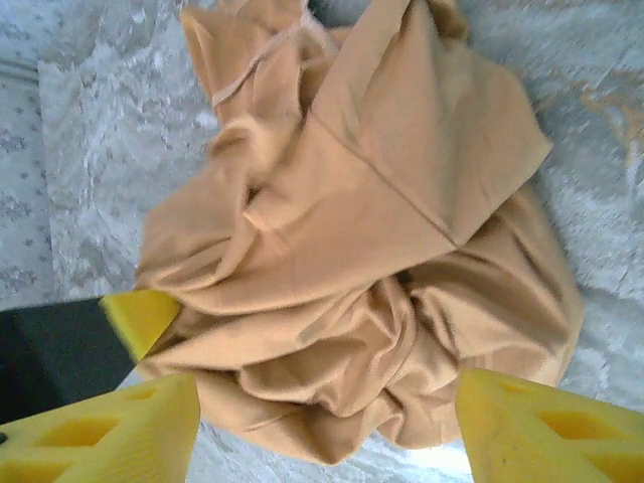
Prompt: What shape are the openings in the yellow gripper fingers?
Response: Roughly triangular or wedge-shaped

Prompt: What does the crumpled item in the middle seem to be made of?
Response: It seems to be made of a soft, thin fabric.

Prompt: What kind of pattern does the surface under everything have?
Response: Mottled grey and white, like marble

Prompt: I want to know how far the bunched t-shirt at (352, 252) is from the camera. (in centimeters)
Response: 16.5 cm

